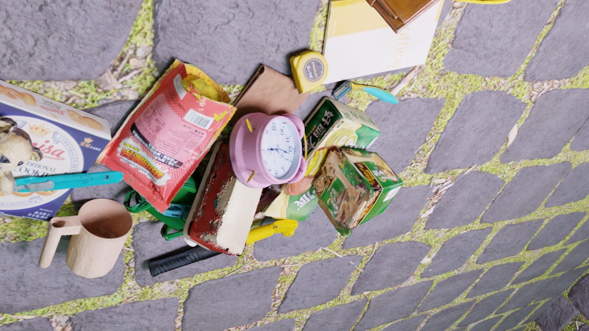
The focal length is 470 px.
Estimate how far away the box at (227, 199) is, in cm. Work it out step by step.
Edge pixels: (227, 143), (190, 240)
Real span across the view ≈ 16.4 cm
Span in the image = √((227 − 190)² + (240 − 143)²) = 104 px
Distance from the camera = focal length × real span ÷ span in the image = 470 × 16.4 ÷ 104 = 74.1 cm
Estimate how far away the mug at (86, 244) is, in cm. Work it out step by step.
Edge pixels: (45, 237), (128, 237)
Real span across the view ≈ 13.0 cm
Span in the image = 128 − 45 = 83 px
Distance from the camera = focal length × real span ÷ span in the image = 470 × 13.0 ÷ 83 = 73.6 cm
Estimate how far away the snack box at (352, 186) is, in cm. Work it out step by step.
Edge pixels: (324, 212), (383, 159)
Real span across the view ≈ 13.5 cm
Span in the image = √((383 − 324)² + (212 − 159)²) = 79 px
Distance from the camera = focal length × real span ÷ span in the image = 470 × 13.5 ÷ 79 = 80.3 cm
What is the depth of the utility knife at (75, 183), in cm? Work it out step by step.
Edge pixels: (14, 185), (122, 178)
Real span across the view ≈ 14.9 cm
Span in the image = √((122 − 14)² + (185 − 178)²) = 108 px
Distance from the camera = focal length × real span ÷ span in the image = 470 × 14.9 ÷ 108 = 64.8 cm
